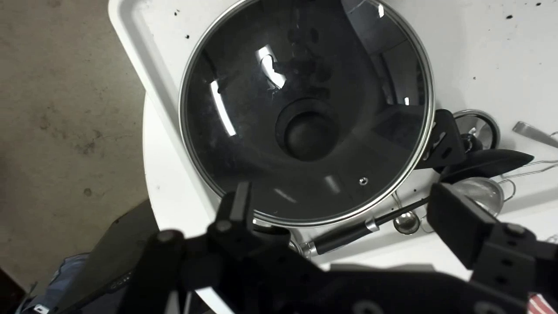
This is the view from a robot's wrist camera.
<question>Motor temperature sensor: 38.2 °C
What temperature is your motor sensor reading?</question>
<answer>My motor temperature sensor reads 38.2 °C.</answer>
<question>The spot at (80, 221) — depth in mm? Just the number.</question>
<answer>1387</answer>
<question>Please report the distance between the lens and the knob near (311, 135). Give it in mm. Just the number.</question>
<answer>265</answer>
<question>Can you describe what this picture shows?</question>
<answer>A round, dark glass lid with a black knob sits on a white surface beside several kitchen utensils, with a concrete-like floor to the left and my black gripper along the bottom.</answer>
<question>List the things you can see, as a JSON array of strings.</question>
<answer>["glass lid with a black knob", "white table or tray", "metal strainer", "black-handled utensils", "black gripper", "floor"]</answer>
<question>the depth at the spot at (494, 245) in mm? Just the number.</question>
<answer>100</answer>
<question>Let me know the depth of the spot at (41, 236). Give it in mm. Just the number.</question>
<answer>1409</answer>
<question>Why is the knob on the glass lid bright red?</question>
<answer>The knob on the lid is black, not bright red.</answer>
